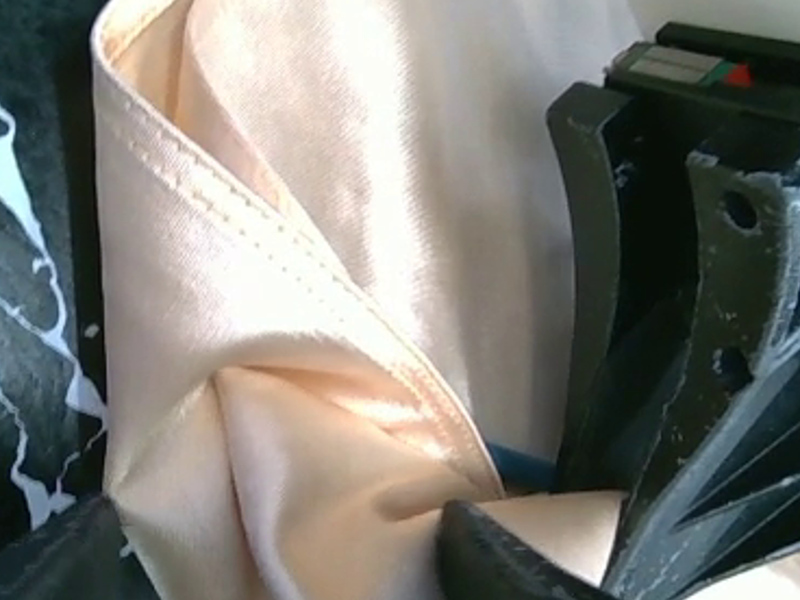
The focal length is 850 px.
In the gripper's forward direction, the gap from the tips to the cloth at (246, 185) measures 4 centimeters.
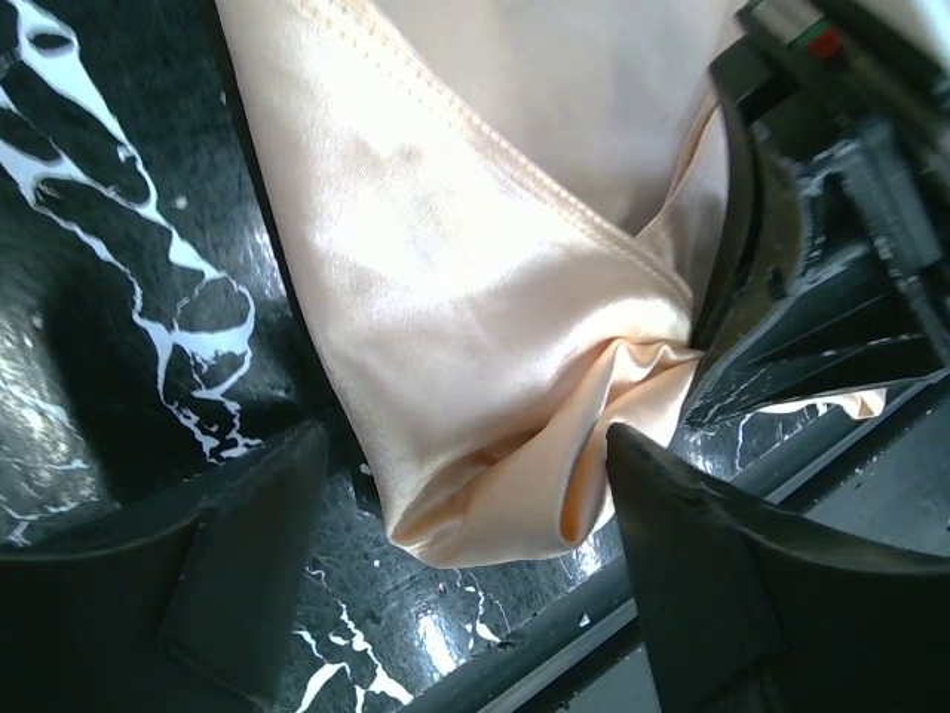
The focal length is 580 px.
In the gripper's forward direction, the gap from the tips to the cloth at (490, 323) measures 3 centimeters.
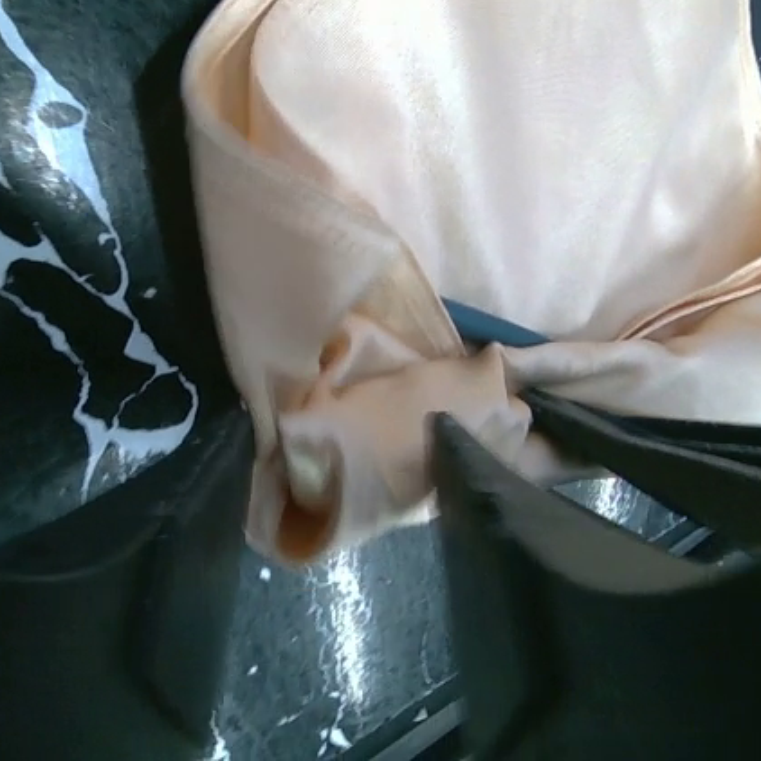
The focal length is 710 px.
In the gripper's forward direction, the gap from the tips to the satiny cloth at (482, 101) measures 8 centimeters.
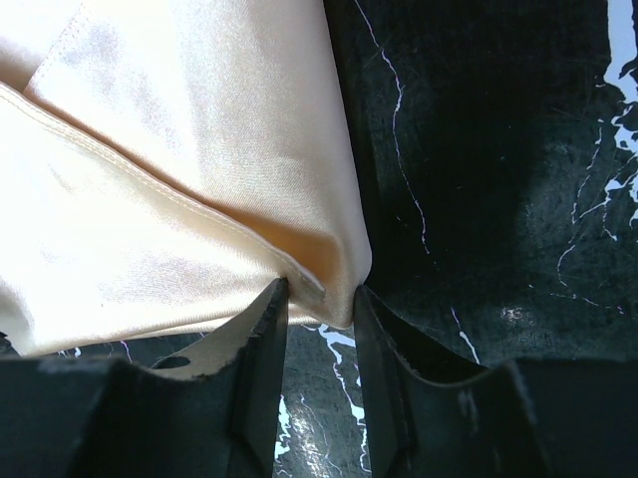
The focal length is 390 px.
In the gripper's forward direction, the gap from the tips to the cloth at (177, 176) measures 3 centimeters.
